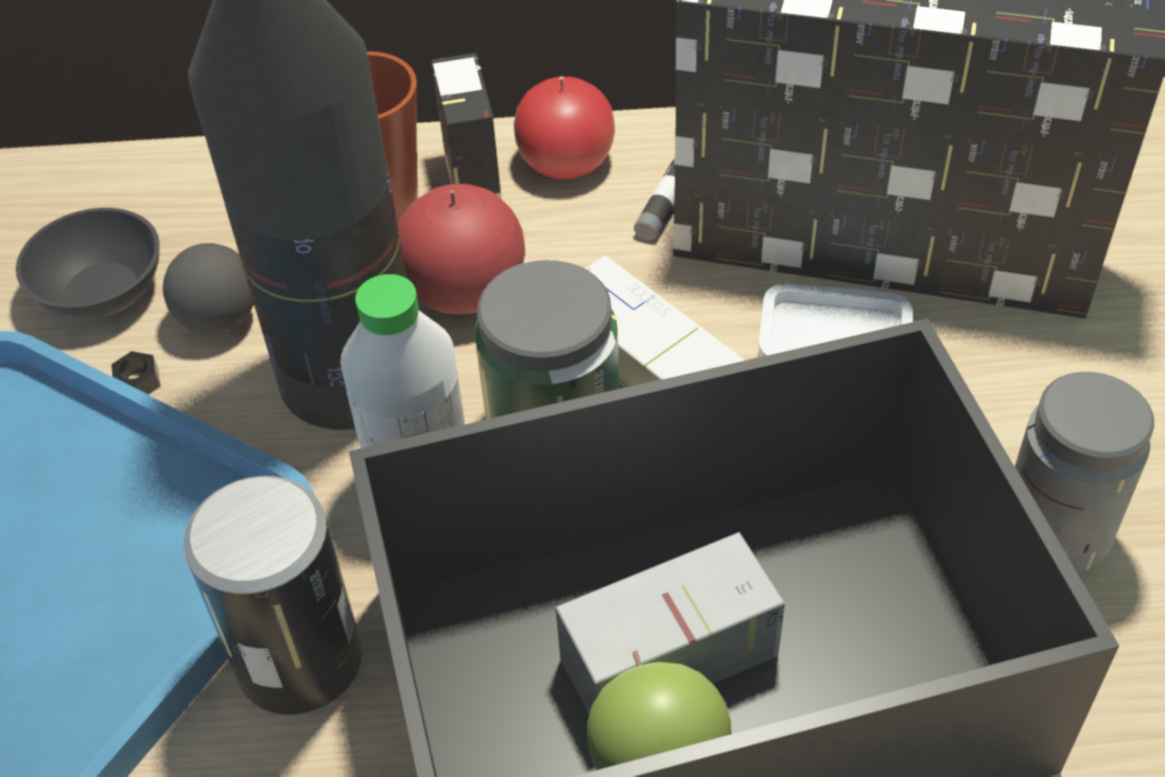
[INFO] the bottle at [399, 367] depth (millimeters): 753
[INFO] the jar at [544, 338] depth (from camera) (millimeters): 785
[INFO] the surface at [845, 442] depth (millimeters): 811
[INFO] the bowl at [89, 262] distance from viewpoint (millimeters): 974
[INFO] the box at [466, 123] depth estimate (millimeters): 937
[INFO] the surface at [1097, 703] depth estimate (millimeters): 748
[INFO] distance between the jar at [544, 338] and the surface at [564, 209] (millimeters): 234
